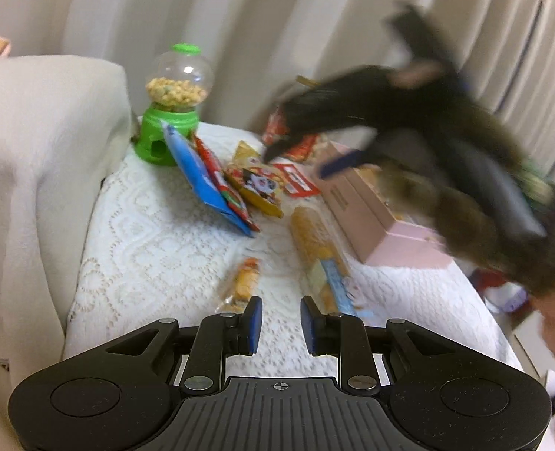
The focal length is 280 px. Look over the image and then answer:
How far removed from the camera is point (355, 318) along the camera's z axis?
0.094m

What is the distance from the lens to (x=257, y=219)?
0.302 meters

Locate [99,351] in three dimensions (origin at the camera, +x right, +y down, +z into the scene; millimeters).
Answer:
(-53, 36, 63)

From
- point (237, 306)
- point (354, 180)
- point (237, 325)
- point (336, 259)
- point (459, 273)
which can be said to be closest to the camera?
point (237, 325)

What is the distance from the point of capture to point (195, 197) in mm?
289

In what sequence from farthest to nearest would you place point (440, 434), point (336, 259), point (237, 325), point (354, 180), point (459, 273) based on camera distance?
point (459, 273), point (354, 180), point (336, 259), point (237, 325), point (440, 434)

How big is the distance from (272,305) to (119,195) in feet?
0.602

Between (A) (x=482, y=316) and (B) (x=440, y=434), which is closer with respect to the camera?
(B) (x=440, y=434)

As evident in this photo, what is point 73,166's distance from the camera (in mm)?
135

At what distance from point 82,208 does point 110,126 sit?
0.282 ft

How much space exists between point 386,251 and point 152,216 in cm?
25.5

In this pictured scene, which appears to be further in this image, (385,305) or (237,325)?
(385,305)

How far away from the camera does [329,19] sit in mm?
407

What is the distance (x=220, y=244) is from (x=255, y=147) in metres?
0.249

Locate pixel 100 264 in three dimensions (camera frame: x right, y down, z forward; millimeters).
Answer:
(-135, 29, 179)

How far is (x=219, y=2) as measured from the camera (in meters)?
0.334

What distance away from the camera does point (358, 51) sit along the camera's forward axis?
0.455 meters

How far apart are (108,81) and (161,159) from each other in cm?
12.9

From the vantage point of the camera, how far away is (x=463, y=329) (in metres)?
0.284

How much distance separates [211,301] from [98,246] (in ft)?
0.341

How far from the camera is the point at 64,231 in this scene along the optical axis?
131 millimetres

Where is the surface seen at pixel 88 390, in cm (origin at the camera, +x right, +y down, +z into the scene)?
(-4.7, 4.0, 4.7)

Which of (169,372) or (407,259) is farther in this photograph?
(407,259)
